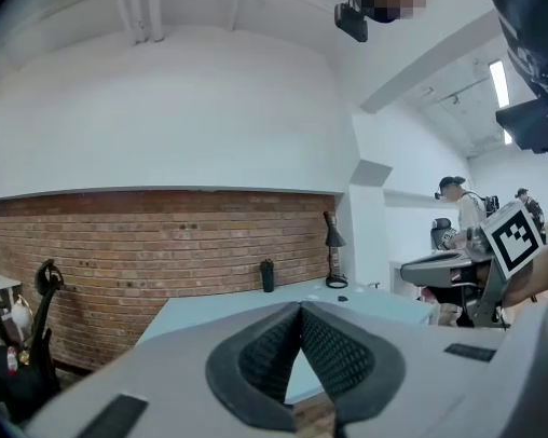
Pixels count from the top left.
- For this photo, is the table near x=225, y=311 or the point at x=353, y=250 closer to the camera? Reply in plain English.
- Of the table near x=225, y=311 and the point at x=353, y=250, the camera is closer to the table near x=225, y=311.
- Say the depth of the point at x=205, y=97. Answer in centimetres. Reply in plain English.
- Looking through the camera, the point at x=205, y=97 is about 93.8 centimetres away.
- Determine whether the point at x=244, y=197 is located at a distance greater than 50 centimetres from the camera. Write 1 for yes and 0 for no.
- 1
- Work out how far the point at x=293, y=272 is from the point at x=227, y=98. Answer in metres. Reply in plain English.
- The actual distance between the point at x=293, y=272 and the point at x=227, y=98 is close to 1.317 metres.
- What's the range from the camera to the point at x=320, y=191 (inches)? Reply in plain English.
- The point at x=320, y=191 is at a depth of 44.0 inches.
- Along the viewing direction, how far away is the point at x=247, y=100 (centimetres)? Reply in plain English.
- Measured from the camera, the point at x=247, y=100 is 101.6 centimetres away.
